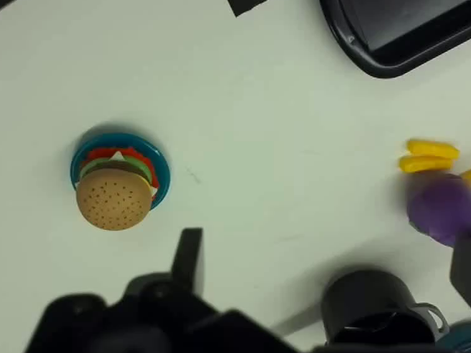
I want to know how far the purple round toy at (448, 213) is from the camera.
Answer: 46.5 centimeters.
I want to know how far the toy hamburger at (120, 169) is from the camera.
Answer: 42.4 centimeters.
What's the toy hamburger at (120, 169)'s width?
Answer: 9.4 centimeters.
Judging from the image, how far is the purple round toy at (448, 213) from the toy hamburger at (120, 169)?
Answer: 32.5 centimeters.
